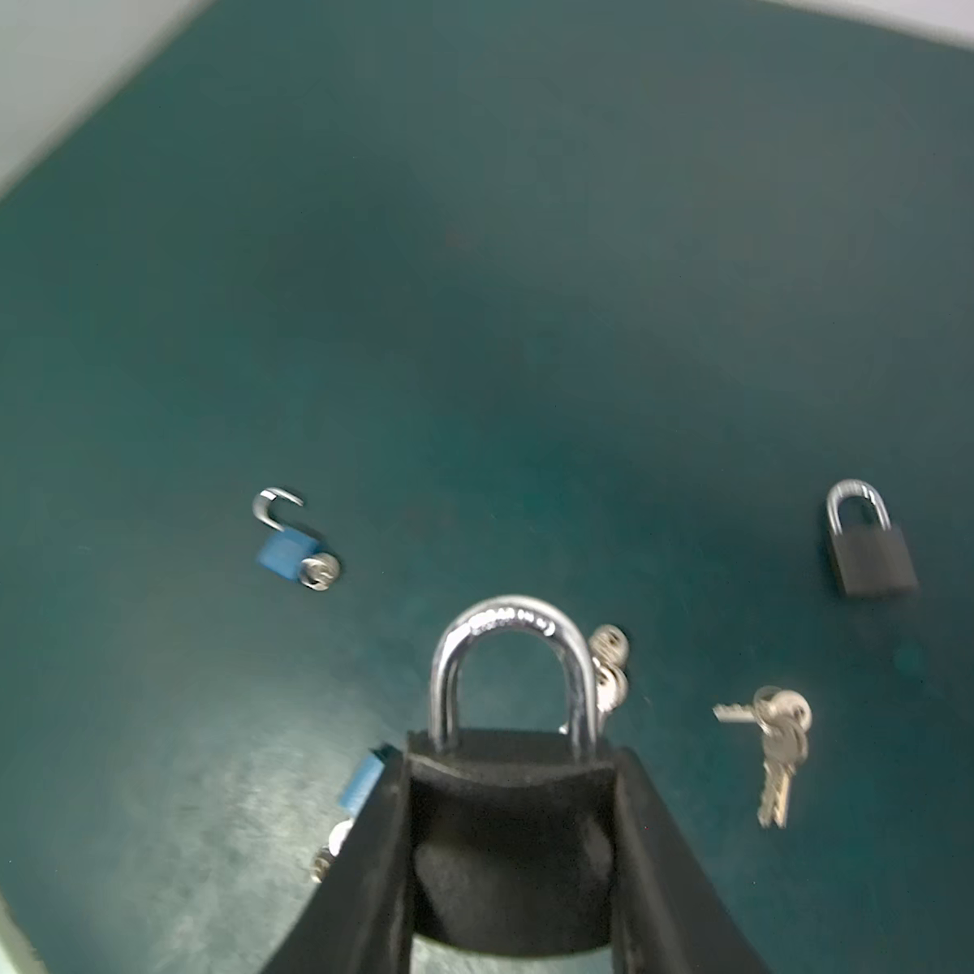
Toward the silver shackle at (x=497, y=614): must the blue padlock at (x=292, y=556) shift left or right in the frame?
right

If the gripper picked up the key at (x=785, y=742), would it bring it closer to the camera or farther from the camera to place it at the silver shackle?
closer

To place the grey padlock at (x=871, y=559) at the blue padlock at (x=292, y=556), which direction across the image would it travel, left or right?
left

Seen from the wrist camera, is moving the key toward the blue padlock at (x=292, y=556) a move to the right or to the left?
left

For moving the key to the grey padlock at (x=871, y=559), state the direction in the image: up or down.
up

